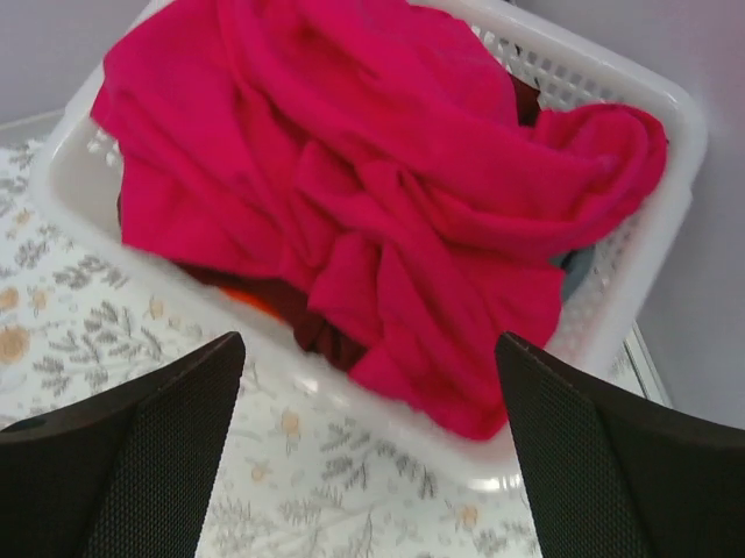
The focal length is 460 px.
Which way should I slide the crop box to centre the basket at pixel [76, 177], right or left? left
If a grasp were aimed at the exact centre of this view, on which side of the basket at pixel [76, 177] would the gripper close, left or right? right
